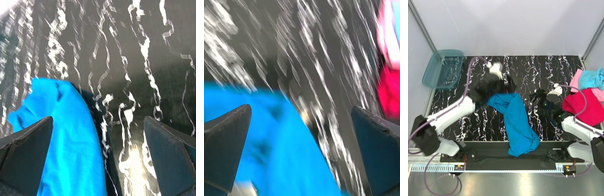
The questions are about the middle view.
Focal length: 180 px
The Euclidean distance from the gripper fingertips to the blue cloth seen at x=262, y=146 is 19.7 cm.
